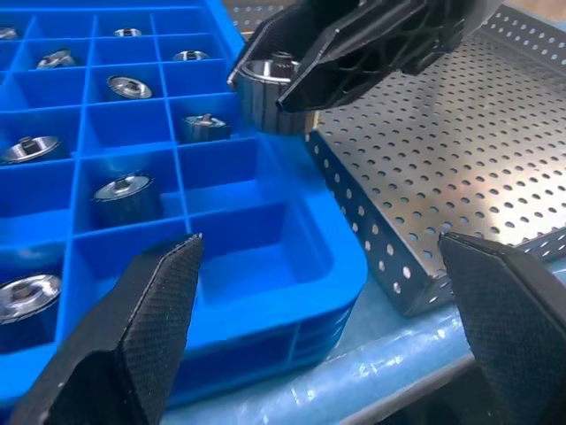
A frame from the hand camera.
Input: Depth estimate for the spot at (319, 352), please. [millimetres]
Output: 153 mm
Input: depth from camera for the spot at (455, 149)
[millimetres]
Output: 304 mm
Input: Let me know the depth of the spot at (498, 147). [millimetres]
Output: 312 mm
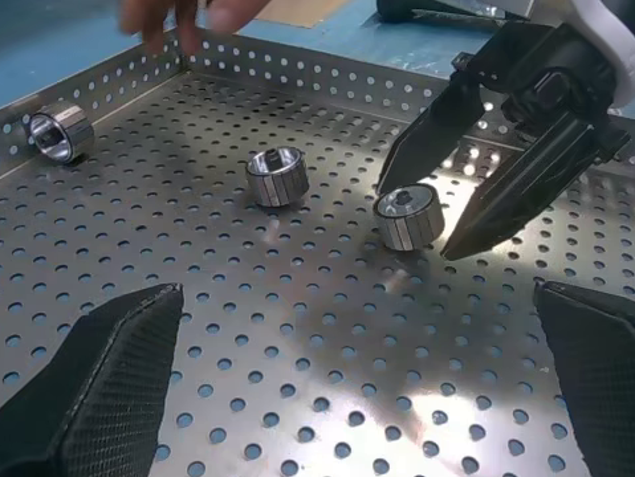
Input: Depth estimate for the spot at (20, 211), please. [millimetres]
Output: 292 mm
Input: depth from camera for the spot at (586, 249)
[millimetres]
Output: 288 mm
Input: Let me know the depth of the spot at (448, 472). [millimetres]
Output: 184 mm
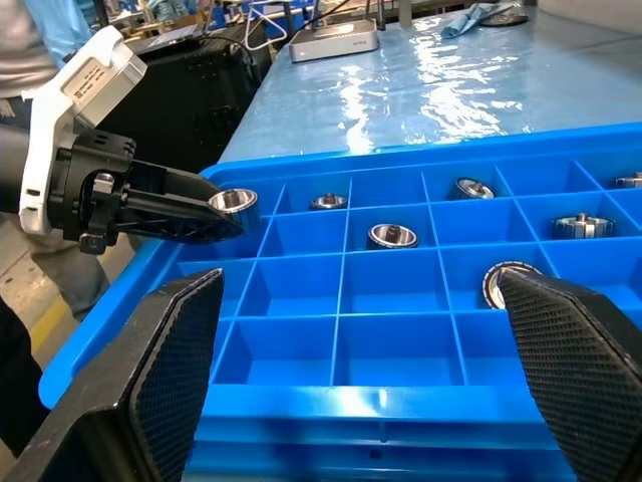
Input: Depth estimate for the spot at (450, 89), please. [millimetres]
Output: 557 mm
Input: depth from camera for the spot at (368, 200)
[millimetres]
Output: 297 mm
Input: Let me know the depth of the spot at (75, 169). [millimetres]
Output: 198 mm
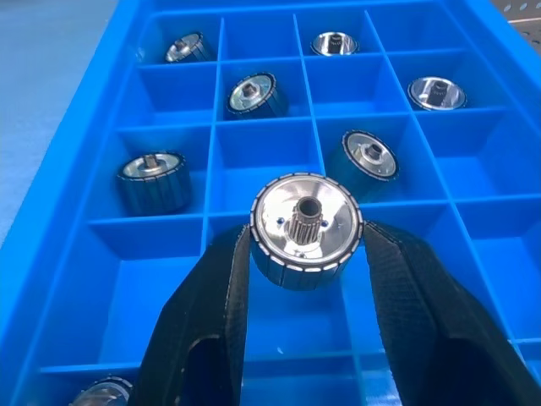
Input: Depth estimate for the spot at (467, 159), please. [millimetres]
Output: 191 mm
Input: depth from camera for the spot at (65, 220)
[millimetres]
Output: 120 mm
Input: Let me know the depth of the spot at (287, 106). [millimetres]
Output: 205 mm
